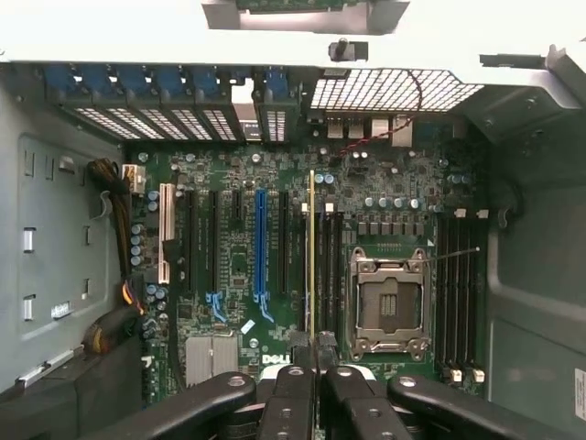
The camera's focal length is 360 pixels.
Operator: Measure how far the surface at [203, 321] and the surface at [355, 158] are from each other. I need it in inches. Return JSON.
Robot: {"value_in": 7.8}
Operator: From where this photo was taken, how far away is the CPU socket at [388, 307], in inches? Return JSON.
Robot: {"value_in": 12.8}
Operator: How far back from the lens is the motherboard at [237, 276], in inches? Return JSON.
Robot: {"value_in": 12.7}
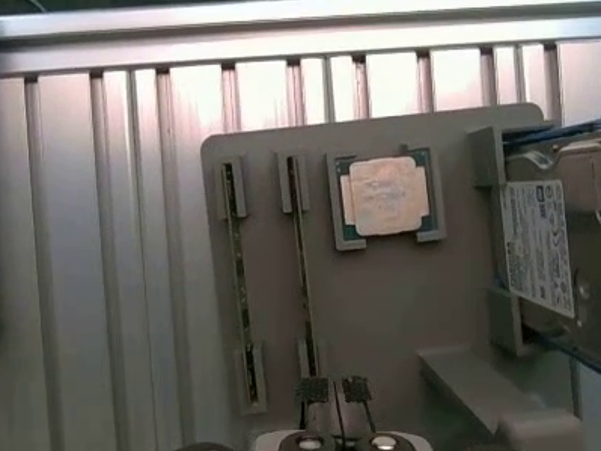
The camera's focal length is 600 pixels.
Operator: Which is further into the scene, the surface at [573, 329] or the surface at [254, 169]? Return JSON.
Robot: {"value": "surface at [254, 169]"}
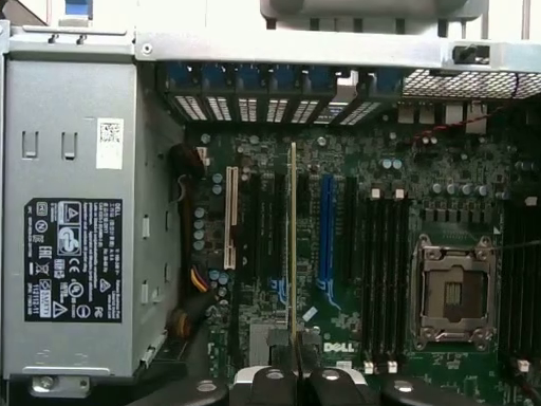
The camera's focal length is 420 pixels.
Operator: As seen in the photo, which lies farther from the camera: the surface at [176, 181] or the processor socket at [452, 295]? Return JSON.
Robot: {"value": "processor socket at [452, 295]"}
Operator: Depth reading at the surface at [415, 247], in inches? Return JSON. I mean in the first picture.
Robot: {"value_in": 12.9}
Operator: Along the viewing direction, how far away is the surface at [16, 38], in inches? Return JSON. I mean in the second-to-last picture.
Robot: {"value_in": 13.7}
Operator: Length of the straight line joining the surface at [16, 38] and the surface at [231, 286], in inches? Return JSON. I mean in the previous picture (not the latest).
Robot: {"value_in": 7.8}
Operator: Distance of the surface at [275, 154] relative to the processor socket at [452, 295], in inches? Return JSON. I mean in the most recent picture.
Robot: {"value_in": 7.8}
